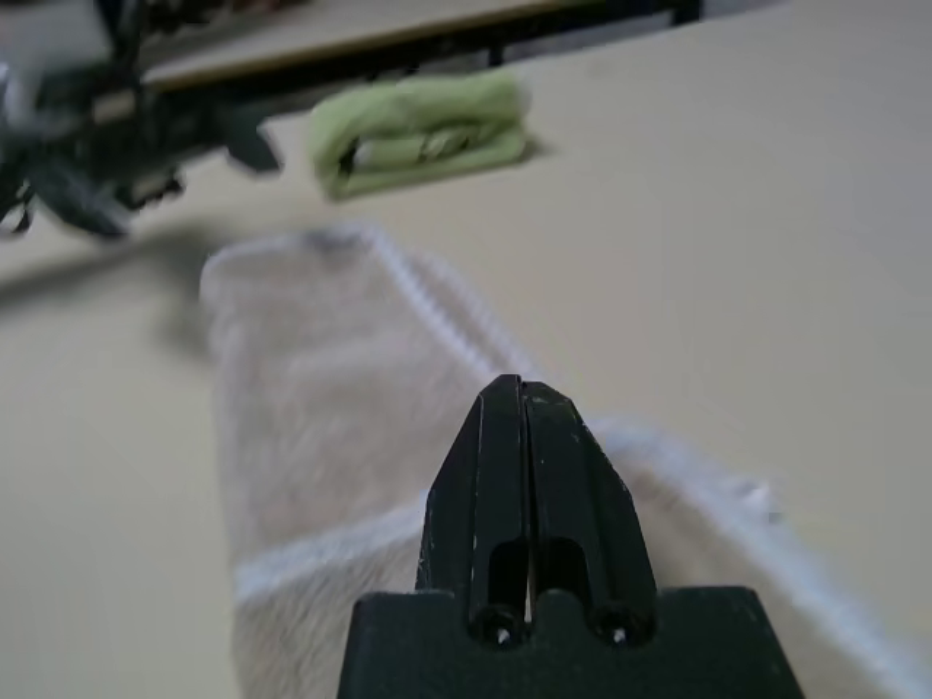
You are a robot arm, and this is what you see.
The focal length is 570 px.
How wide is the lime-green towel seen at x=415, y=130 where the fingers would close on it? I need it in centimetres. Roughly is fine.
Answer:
7 centimetres
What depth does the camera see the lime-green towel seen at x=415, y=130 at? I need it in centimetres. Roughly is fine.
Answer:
42 centimetres
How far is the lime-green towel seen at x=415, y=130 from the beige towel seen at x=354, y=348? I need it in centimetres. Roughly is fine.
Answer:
22 centimetres
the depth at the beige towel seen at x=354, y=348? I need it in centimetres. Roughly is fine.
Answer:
27 centimetres
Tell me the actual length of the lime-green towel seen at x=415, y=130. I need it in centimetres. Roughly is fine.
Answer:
17 centimetres
